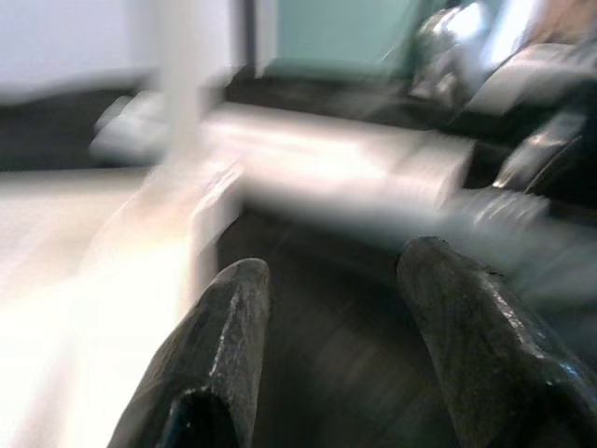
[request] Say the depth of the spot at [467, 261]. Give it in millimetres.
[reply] about 82 mm
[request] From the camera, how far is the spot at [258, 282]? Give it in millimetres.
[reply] about 87 mm
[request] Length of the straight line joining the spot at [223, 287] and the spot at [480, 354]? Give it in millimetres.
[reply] about 49 mm
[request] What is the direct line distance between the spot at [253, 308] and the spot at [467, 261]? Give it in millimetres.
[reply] about 47 mm
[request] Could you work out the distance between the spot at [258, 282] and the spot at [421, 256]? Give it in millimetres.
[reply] about 39 mm
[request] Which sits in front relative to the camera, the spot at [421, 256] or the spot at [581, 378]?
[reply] the spot at [581, 378]
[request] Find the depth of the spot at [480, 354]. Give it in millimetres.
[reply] about 64 mm
